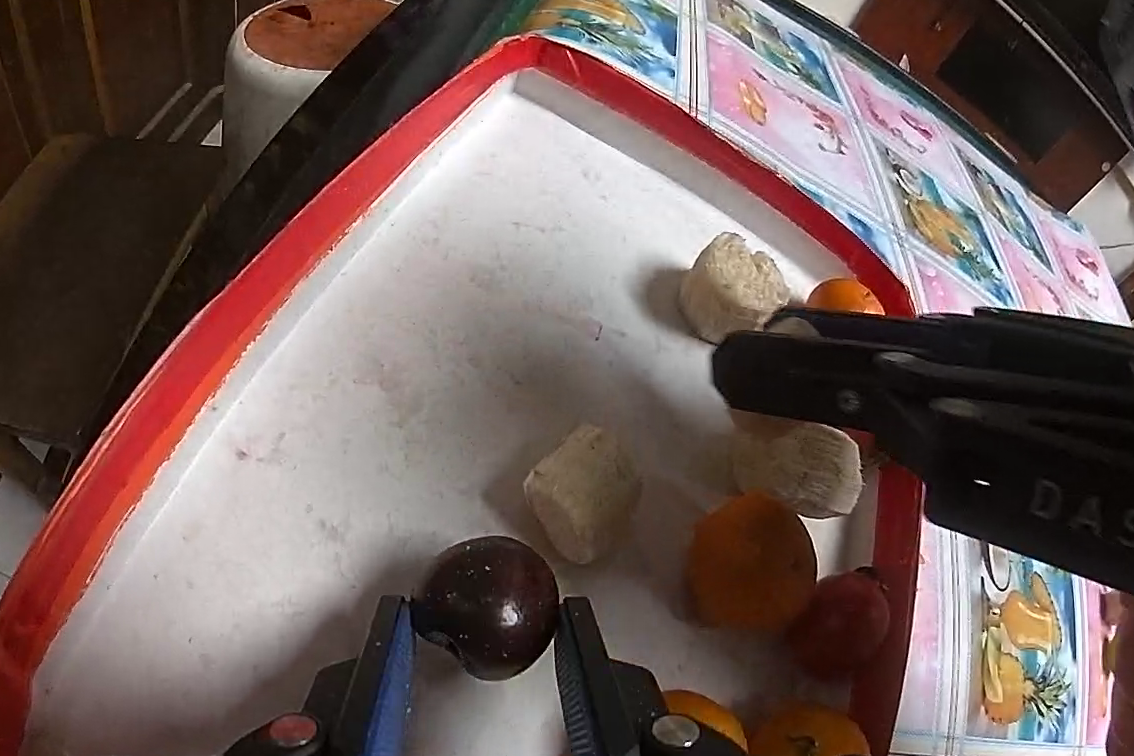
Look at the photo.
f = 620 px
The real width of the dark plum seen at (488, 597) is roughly 2.7 cm.
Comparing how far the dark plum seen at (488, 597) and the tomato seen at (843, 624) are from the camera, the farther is the tomato.
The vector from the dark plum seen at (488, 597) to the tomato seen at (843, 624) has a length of 10.4 cm.
